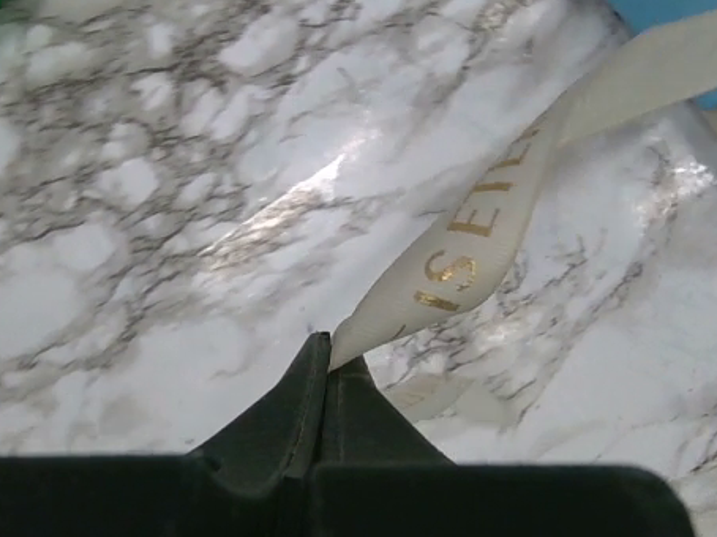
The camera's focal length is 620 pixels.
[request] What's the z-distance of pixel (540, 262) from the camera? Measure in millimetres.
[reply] 298 mm
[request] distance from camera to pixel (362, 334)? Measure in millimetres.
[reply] 124 mm
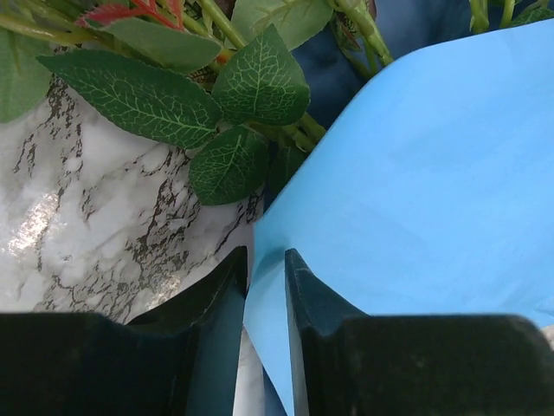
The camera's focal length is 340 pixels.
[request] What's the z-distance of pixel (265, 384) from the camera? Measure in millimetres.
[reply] 206 mm
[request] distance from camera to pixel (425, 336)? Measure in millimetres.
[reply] 33 mm
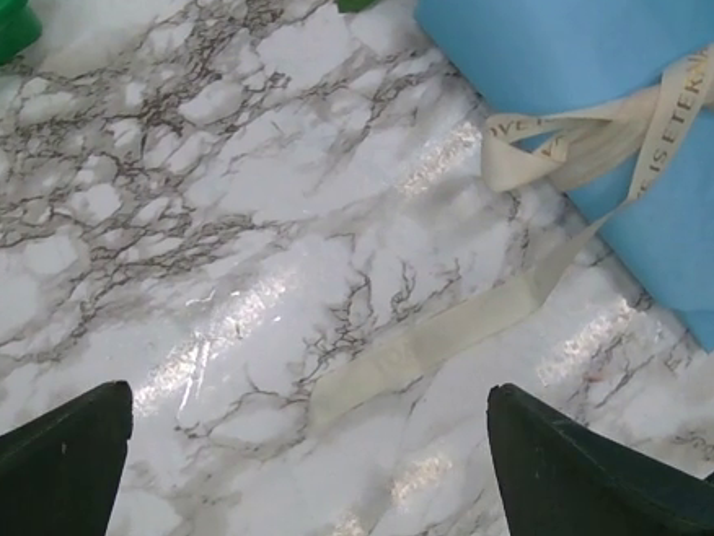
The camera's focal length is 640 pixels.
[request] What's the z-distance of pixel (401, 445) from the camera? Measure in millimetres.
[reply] 383 mm
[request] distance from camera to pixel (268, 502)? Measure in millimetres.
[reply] 377 mm
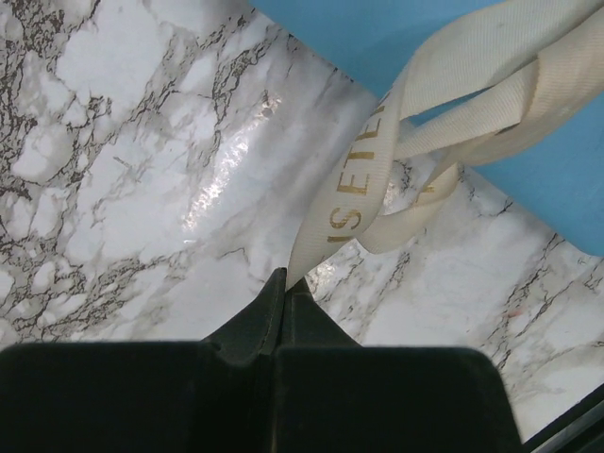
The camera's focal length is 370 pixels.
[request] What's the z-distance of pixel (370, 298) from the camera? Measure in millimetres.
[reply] 225 mm
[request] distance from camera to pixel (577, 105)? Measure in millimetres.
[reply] 123 mm
